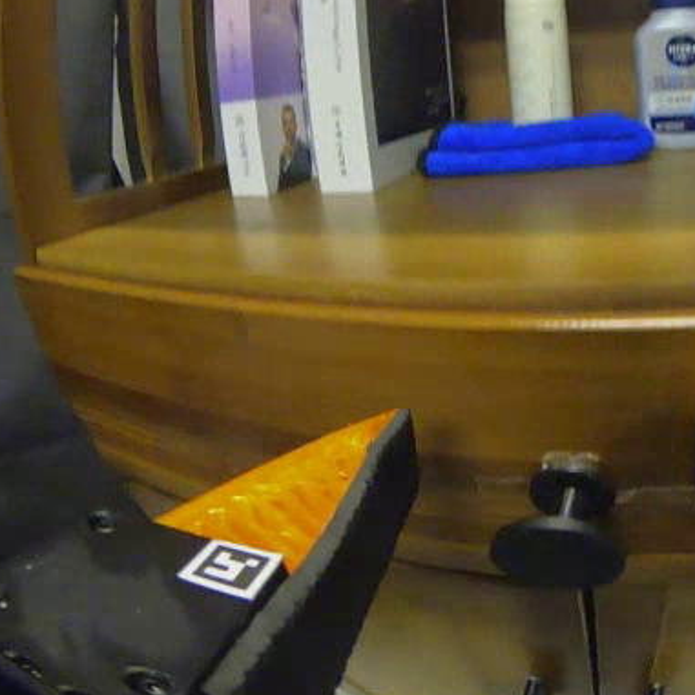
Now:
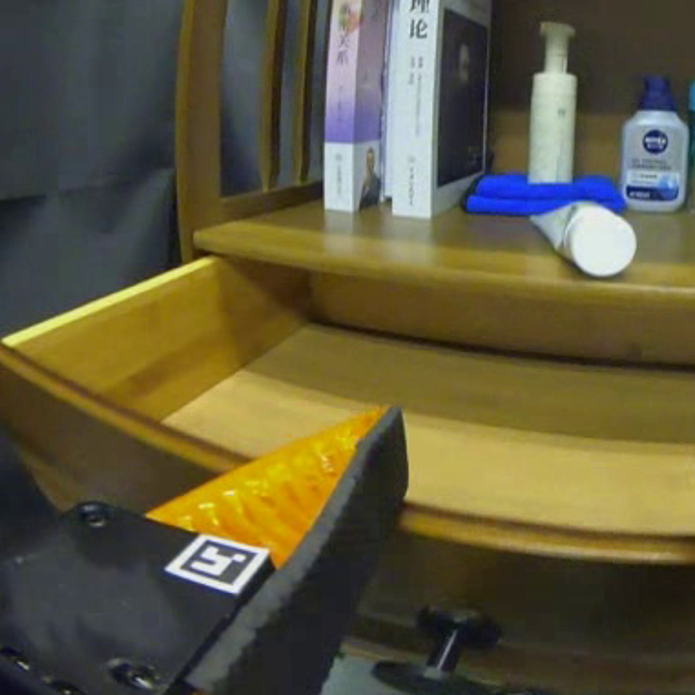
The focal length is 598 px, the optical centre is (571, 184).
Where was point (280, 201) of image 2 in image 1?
[170, 193]
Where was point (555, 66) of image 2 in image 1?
out of view
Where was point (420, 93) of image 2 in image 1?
[337, 14]
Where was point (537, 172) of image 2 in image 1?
[523, 110]
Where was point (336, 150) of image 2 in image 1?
[236, 111]
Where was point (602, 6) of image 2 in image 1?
out of view
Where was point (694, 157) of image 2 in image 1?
out of view
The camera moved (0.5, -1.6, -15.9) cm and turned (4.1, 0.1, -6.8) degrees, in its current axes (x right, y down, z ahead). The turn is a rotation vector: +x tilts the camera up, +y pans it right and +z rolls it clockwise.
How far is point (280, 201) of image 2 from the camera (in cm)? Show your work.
Same point in image 1: (170, 193)
Lens distortion: too large to triangulate
Depth by eye ~ 47.0 cm
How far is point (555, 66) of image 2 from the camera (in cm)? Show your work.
Same point in image 1: out of view, so can't triangulate
Depth by eye ~ 56.6 cm
